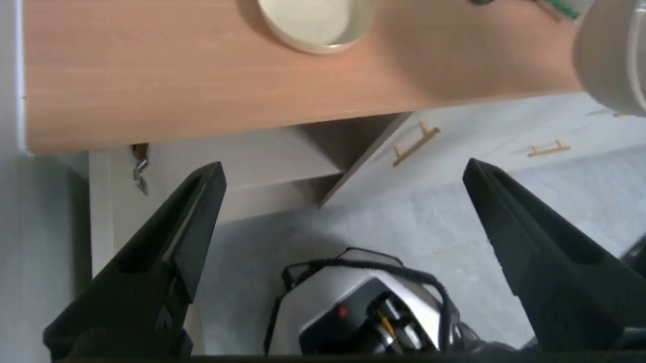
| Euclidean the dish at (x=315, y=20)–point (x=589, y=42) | 28.0 centimetres |
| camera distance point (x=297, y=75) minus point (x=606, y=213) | -115.5 centimetres |
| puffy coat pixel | not in view |
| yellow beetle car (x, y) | not found |
